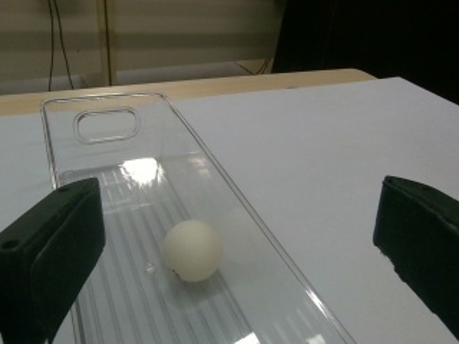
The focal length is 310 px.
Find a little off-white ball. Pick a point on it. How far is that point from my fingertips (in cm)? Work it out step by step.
Where the fingertips would meet: pixel (234, 192), depth ~ 11.4 cm
Little off-white ball: pixel (191, 248), depth ~ 20.1 cm
Ahead = object depth - fingertip depth = 20.1 - 11.4 = 8.7 cm
Right of the fingertips ~ -2.0 cm
Down from the fingertips ~ 4.2 cm
Distance = sqrt(ahead**2 + right**2 + down**2) = sqrt(8.7**2 + (-2.0)**2 + 4.2**2) = 9.9 cm
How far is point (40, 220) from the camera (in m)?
0.066
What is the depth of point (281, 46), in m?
1.408
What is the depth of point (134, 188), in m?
0.284
